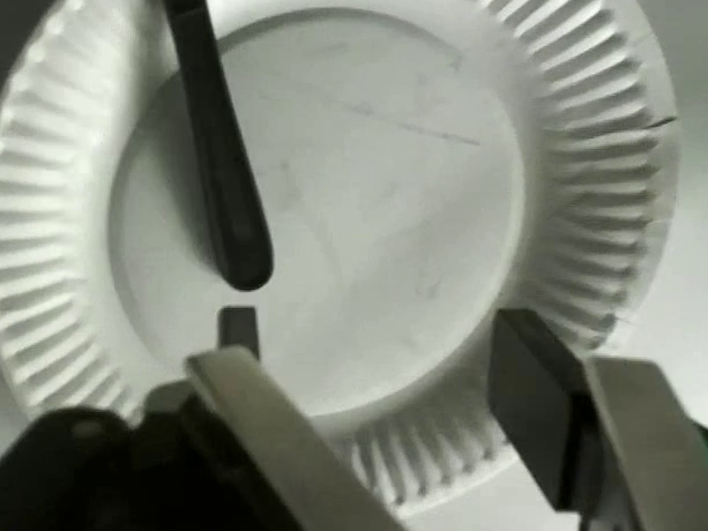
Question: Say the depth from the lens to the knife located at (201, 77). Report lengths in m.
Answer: 0.244m

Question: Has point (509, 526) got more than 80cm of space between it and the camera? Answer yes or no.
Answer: No

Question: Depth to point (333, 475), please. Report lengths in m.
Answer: 0.099m

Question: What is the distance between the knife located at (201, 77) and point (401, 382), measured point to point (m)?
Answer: 0.133m

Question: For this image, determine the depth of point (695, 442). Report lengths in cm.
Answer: 12.1cm

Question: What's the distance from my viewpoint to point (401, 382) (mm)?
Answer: 311mm

